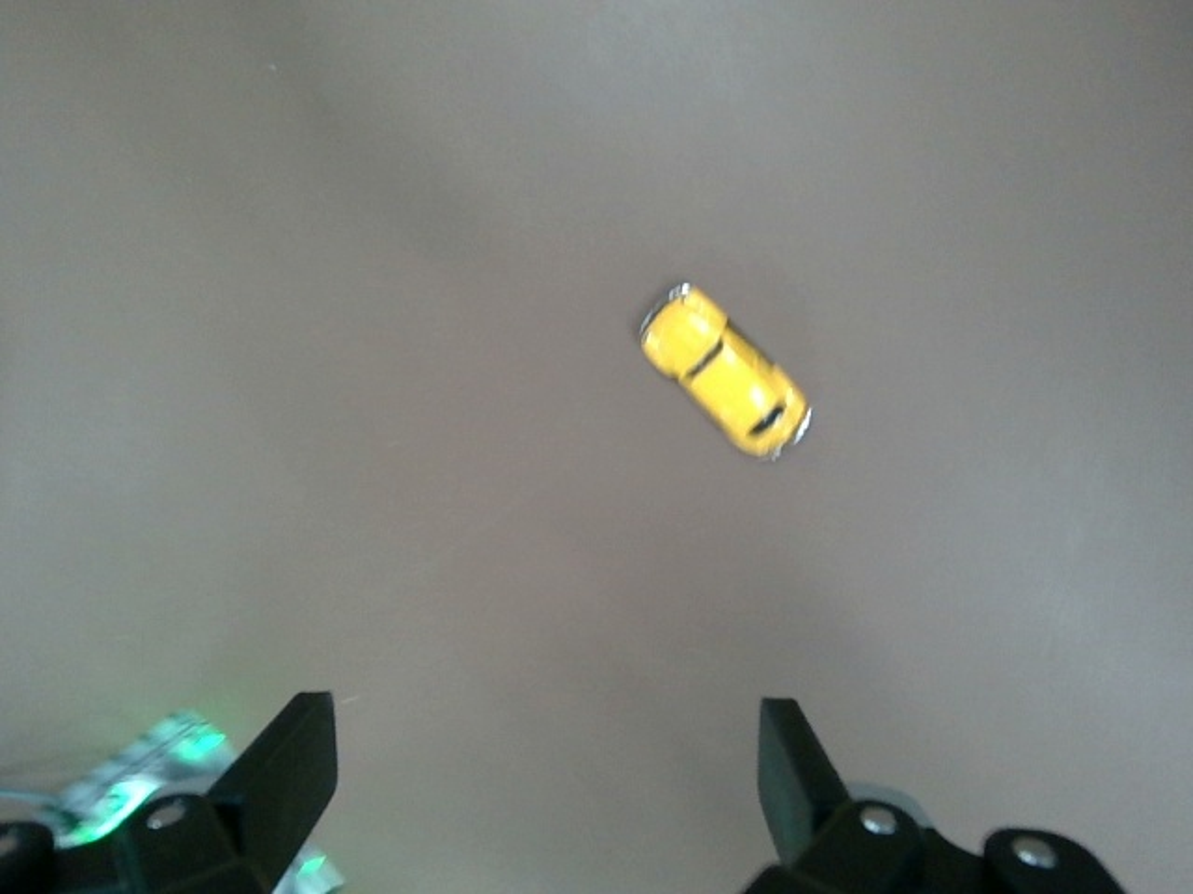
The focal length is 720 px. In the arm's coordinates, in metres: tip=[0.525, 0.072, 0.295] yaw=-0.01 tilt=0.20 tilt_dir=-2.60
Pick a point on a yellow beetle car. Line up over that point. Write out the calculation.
Yellow beetle car: pixel (694, 345)
Where the gripper would land: (659, 442)
Offset right in the image: about 0.021 m
Offset up in the image: about 0.063 m
Image right, in the arm's axes = (cos(yaw), sin(yaw)) = (cos(-0.01), sin(-0.01)) = (1.000, -0.010)
Image up, in the arm's axes = (-sin(yaw), cos(yaw)) = (0.010, 1.000)
Move = offset right * image right + offset up * image up = 0.021 * (1.000, -0.010) + 0.063 * (0.010, 1.000) = (0.022, 0.063) m
Target = tip + move = (0.525, 0.072) + (0.022, 0.063) = (0.547, 0.135) m
Length of the move = sqrt(0.022^2 + 0.063^2) = 0.067 m
Lined up before the move (within 0.02 m)? 0.067 >= 0.02, so no
